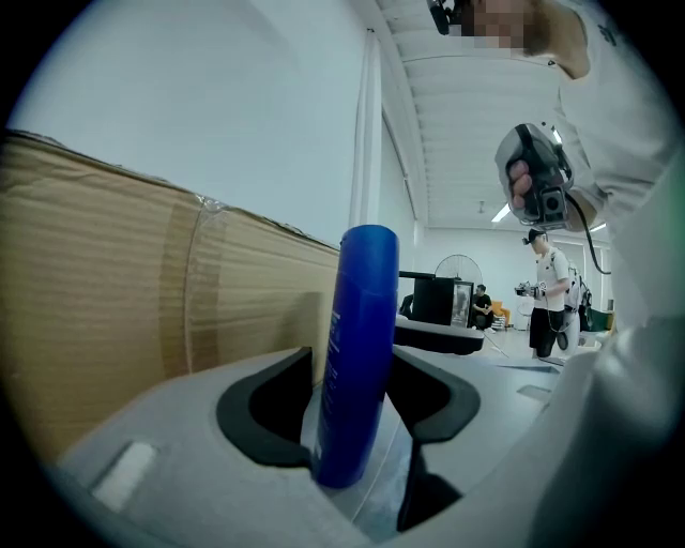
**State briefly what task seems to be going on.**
Gripping a blue cylindrical object

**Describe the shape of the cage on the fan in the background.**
The fan's cage is round.

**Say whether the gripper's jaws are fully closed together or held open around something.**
Held open around an object

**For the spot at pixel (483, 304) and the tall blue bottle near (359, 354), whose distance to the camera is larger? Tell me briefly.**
The spot at pixel (483, 304) is further.

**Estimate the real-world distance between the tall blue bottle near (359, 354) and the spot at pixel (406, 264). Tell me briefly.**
The distance is about 289.4 centimetres.

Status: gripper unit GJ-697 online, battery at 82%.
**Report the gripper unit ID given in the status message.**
GJ-697

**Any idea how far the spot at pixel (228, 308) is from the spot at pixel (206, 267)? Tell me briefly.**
It comes to 3.5 centimetres.

